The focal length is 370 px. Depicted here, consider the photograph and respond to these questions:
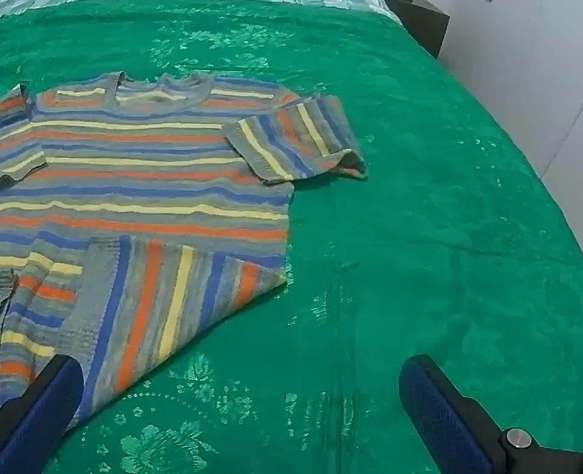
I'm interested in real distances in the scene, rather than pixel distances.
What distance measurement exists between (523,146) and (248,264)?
146.2cm

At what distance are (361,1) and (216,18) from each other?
2.174ft

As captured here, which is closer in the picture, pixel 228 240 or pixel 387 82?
pixel 228 240

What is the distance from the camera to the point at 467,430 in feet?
0.24

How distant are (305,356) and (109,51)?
0.65 metres

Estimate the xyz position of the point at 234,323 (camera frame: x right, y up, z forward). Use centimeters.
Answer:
(-4.4, -6.7, 28.4)

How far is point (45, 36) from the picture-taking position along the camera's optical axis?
0.66 meters

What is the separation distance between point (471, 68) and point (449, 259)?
1715mm

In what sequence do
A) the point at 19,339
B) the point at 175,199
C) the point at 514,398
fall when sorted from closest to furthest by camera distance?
the point at 19,339 < the point at 514,398 < the point at 175,199

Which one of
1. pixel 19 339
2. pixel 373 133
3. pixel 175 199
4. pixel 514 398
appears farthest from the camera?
pixel 373 133

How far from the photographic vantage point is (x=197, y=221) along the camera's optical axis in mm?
339

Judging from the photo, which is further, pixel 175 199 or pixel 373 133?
pixel 373 133

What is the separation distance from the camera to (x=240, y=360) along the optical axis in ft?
0.87

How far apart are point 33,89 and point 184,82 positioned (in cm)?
26.8

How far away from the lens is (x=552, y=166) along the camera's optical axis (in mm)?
1134

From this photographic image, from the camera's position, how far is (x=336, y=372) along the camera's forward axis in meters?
0.28

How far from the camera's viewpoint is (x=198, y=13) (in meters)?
0.80

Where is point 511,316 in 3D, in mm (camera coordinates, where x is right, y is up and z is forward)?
(229, -78, 332)

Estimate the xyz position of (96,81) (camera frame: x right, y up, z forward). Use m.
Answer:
(-0.300, 0.253, 0.500)

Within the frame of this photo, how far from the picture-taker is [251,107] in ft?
1.63

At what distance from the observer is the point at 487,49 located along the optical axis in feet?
4.84

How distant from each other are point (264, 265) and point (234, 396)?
0.11 m

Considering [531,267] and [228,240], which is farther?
[531,267]
